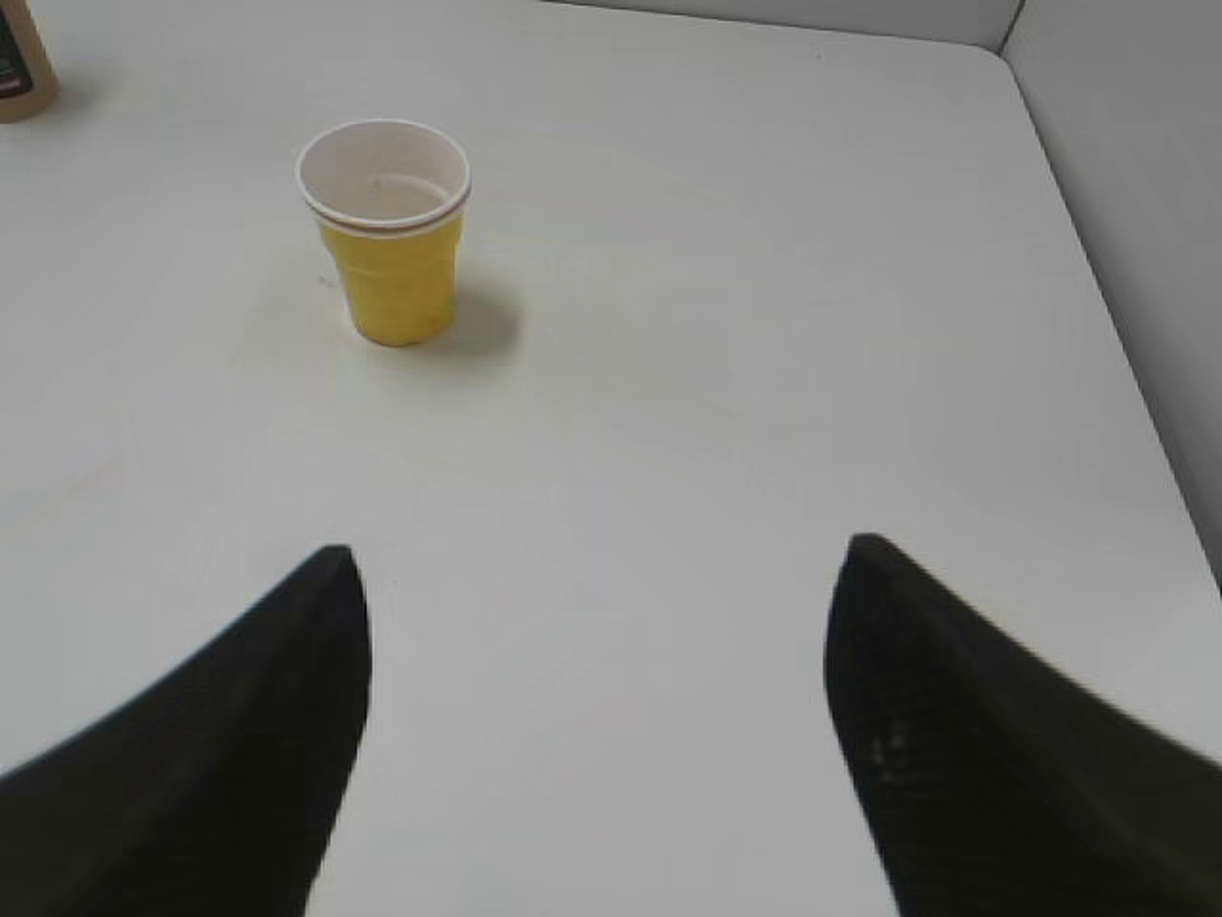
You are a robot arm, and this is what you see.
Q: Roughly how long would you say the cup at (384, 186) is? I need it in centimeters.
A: Maybe 9.5 centimeters.
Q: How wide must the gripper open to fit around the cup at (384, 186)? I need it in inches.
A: It measures about 2.3 inches.
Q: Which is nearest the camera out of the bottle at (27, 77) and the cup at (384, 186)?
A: That would be the cup.
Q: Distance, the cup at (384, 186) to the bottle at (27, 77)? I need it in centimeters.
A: About 22.7 centimeters apart.
